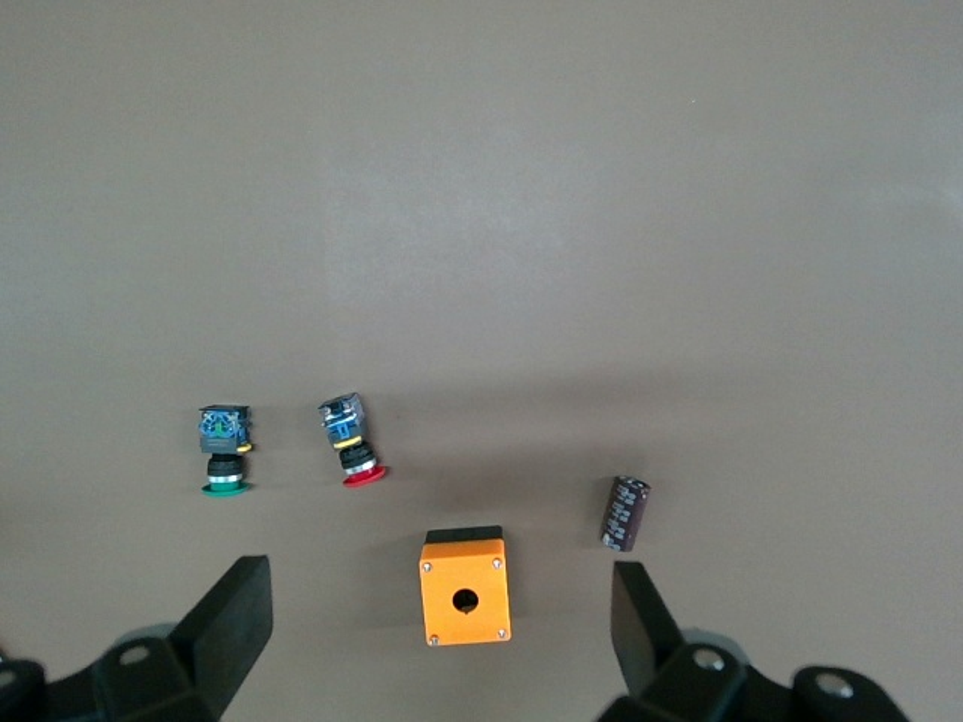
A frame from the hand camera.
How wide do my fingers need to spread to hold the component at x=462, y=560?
71 mm
